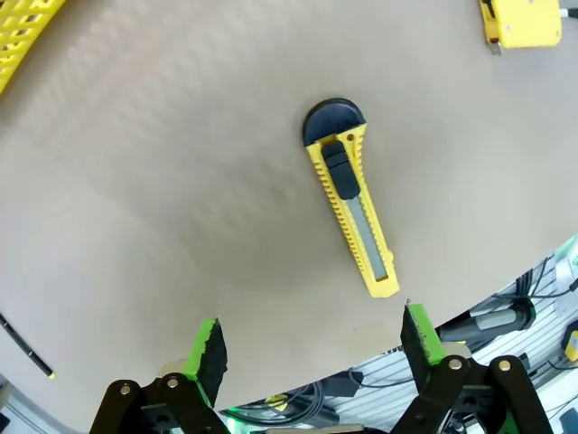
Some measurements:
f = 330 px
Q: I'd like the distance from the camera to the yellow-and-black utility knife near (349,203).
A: 205 millimetres
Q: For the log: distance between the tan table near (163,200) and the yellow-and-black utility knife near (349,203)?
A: 124 millimetres
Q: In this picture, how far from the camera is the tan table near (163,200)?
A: 210 millimetres
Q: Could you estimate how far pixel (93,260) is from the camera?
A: 237 millimetres
